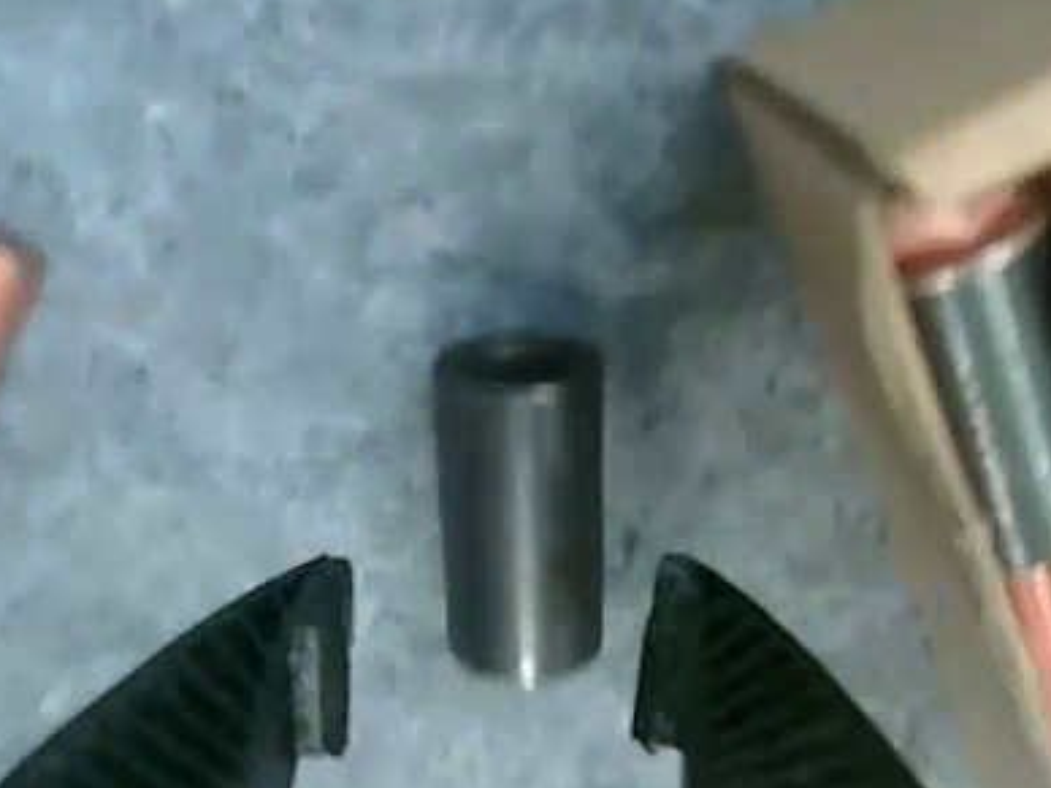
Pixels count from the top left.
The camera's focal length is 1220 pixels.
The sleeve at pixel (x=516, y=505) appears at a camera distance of 12 centimeters.
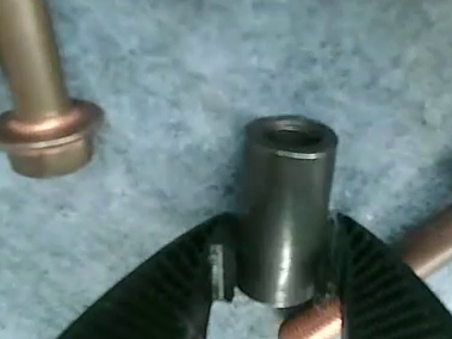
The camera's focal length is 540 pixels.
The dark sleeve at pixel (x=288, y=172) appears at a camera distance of 10 centimeters.
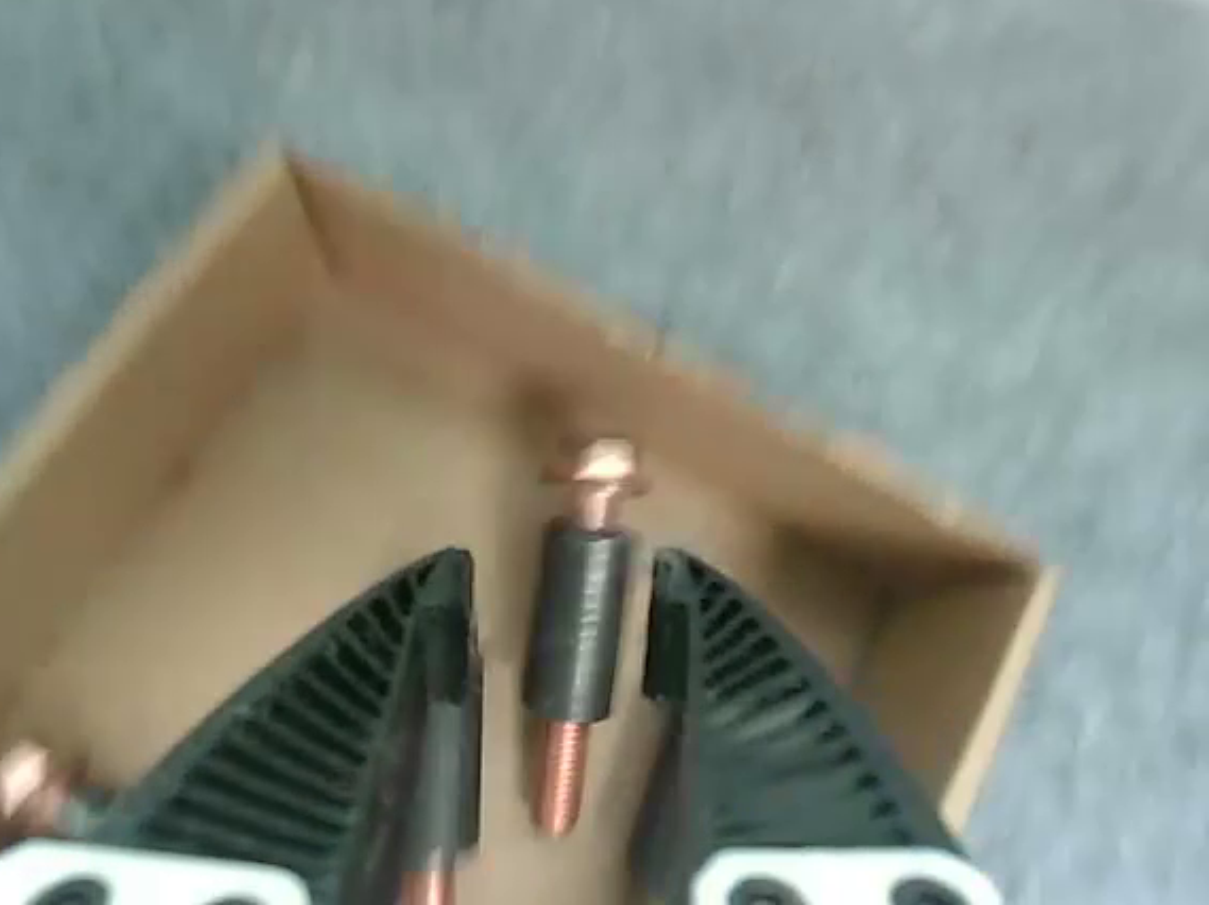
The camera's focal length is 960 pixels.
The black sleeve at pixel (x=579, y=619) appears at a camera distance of 18 centimeters.
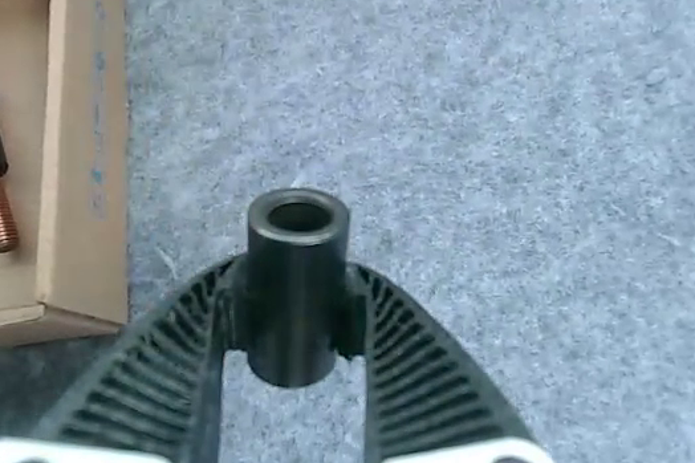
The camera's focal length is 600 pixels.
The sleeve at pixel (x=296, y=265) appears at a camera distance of 11 centimeters.
